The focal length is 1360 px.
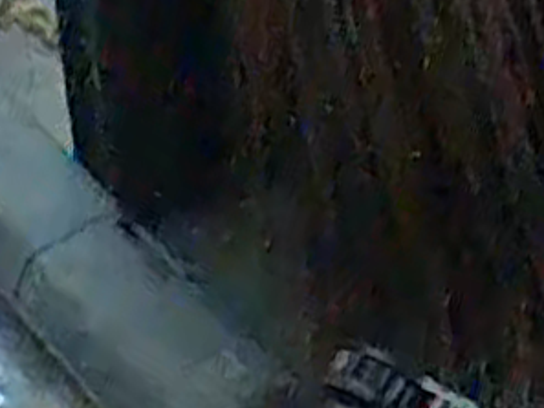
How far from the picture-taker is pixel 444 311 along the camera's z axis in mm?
621

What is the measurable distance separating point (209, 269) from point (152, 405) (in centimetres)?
7.1

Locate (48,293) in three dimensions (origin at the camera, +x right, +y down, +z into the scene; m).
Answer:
(-0.114, 0.046, 0.692)

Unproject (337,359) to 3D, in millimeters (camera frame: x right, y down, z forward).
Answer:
(31, 72, 636)

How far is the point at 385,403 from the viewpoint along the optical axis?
0.634m

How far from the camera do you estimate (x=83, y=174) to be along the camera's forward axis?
0.713 metres

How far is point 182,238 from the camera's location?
2.178 ft

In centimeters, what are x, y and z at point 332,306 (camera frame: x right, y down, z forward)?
(2.9, 4.9, 65.1)

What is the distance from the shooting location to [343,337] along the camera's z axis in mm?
625

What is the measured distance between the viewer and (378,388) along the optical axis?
63.3 centimetres

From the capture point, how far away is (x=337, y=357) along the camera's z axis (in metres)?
0.636

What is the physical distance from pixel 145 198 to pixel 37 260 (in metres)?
0.072

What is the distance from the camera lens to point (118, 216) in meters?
0.690

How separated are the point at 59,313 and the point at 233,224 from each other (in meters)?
0.107

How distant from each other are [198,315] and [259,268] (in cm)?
3.7

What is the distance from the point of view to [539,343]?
2.020ft

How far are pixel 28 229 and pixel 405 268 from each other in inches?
8.32

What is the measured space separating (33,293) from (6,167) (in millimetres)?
83
